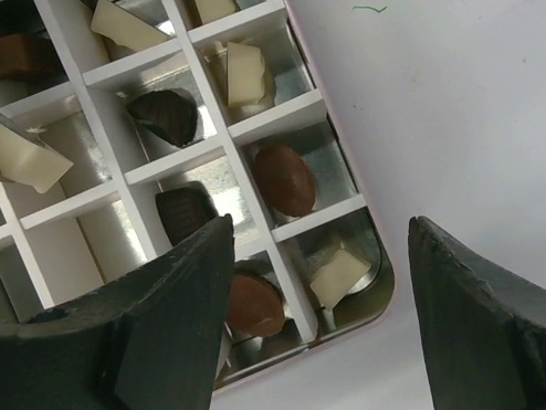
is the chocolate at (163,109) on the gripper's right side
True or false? false
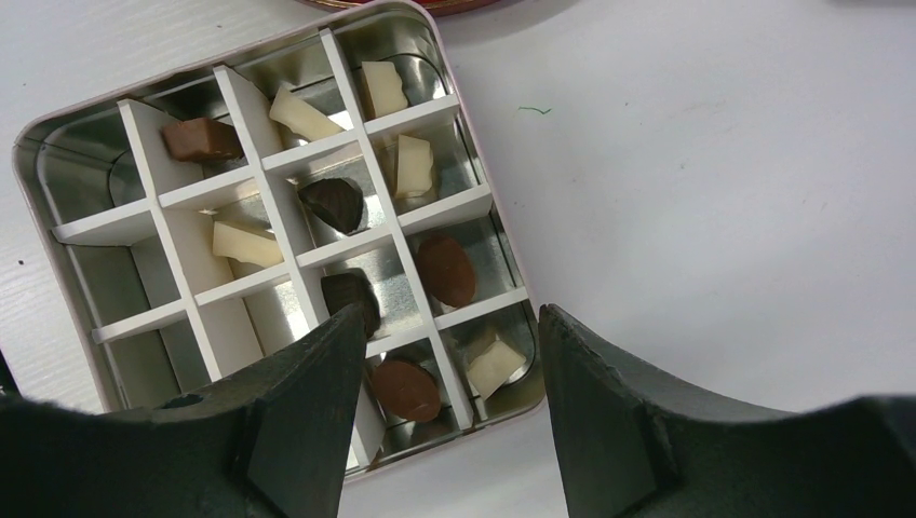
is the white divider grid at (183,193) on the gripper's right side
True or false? false
